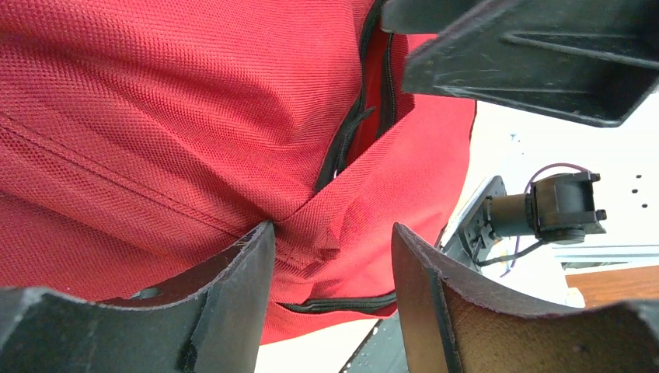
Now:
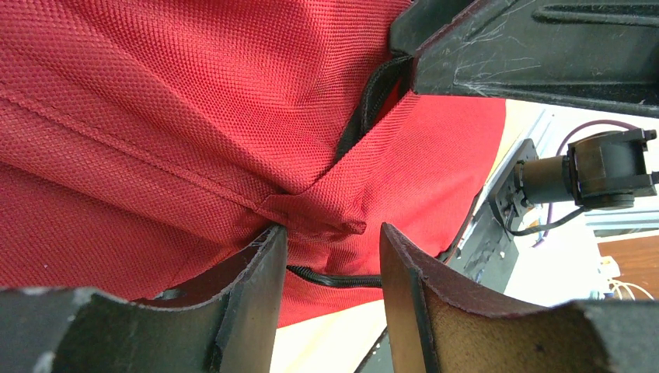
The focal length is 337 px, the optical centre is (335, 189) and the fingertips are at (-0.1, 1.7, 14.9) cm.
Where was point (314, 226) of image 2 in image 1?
[295, 251]
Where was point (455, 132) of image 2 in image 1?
[422, 174]
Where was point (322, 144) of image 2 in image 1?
[303, 186]
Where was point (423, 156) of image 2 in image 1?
[395, 195]
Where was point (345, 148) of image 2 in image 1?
[324, 183]
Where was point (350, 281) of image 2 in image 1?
[327, 304]
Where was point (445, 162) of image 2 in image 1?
[415, 201]
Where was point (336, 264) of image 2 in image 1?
[314, 288]
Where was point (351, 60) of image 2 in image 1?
[318, 117]
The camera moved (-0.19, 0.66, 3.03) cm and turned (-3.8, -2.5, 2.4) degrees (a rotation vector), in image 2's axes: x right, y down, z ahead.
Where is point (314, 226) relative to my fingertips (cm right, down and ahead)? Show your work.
Same point in image 1: (295, 251)
Lens distortion: small
Without the rotation = (295, 251) rotated by (3.8, 2.5, -2.4) degrees = (312, 229)
Disparity in y = 229 - 226 = 3 px, too small to triangulate
Estimated depth ~ 14.7 cm
Right of the camera = (x - centre x) * depth / focal length = (314 - 335) * 14.7 / 337 = -0.9 cm
Down from the camera = (y - centre y) * depth / focal length = (226 - 189) * 14.7 / 337 = 1.6 cm
From the fingertips = (right, down, depth) - fingertips = (-0.9, 1.6, 14.7) - (-0.1, 1.7, 14.9) = (-0.8, -0.1, -0.2) cm
Between the fingers? yes
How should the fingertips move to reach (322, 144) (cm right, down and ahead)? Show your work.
Same point in image 1: (303, 186)
Lens distortion: small
Without the rotation = (303, 186) rotated by (3.8, 2.5, -2.4) degrees = (317, 165)
Disparity in y = 165 - 144 = 21 px
Pixels from centre = 165 - 189 = -24 px
Depth = (focal length * move down - pixels from centre * move ahead) / disparity = (337 * 0.66 - (-24) * 3.03) / 21 = (222.42 - (-72.72)) / 21 = 295.14 / 21 = 14.1 cm
Right of the camera = (x - centre x) * depth / focal length = (322 - 335) * 14.1 / 337 = -0.5 cm
Down from the camera = (y - centre y) * depth / focal length = (144 - 189) * 14.1 / 337 = -1.9 cm
From the fingertips = (right, down, depth) - fingertips = (-0.5, -1.9, 14.1) - (-0.1, 1.7, 14.9) = (-0.4, -3.6, -0.8) cm
Between the fingers? no
